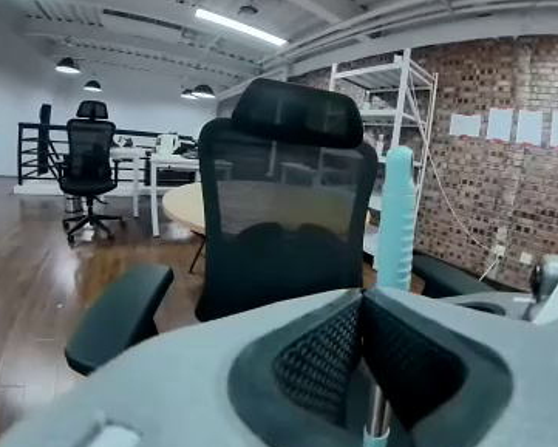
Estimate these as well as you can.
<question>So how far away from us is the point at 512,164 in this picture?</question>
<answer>1.236 metres</answer>
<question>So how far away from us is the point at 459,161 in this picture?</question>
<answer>1.659 metres</answer>
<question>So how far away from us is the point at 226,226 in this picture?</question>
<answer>0.634 metres</answer>
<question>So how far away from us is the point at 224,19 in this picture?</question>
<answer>2.229 metres</answer>
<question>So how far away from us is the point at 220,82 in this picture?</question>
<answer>5.383 metres</answer>
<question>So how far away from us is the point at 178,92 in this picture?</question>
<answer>5.292 metres</answer>
